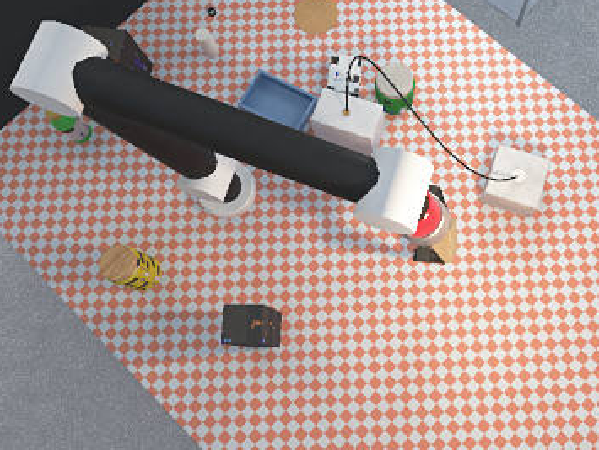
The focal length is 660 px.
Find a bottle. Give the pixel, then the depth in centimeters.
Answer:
(70,127), 138.9 centimeters

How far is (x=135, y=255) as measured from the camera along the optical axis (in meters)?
1.263

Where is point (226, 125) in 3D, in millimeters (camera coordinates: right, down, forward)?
(-95, -131, 875)

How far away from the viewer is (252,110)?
4.589 feet

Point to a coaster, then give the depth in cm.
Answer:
[316,14], 145.6 cm

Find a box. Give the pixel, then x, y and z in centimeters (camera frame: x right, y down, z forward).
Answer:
(339, 75), at (8.6, -32.1, 138.9)

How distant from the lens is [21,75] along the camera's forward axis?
871 millimetres

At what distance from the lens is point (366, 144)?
127.7 cm

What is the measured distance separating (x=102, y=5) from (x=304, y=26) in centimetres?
63.0

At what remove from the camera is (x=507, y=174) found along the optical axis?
124.6 cm

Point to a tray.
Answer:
(279, 101)

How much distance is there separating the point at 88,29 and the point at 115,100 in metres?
0.547

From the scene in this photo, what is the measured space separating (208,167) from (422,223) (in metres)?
0.423

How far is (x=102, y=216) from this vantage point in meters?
1.426

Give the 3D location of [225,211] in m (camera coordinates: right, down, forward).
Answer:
(-0.147, -0.029, 1.356)

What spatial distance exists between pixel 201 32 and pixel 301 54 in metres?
0.217

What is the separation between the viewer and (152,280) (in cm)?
134.6

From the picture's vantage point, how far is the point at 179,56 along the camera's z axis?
1481mm
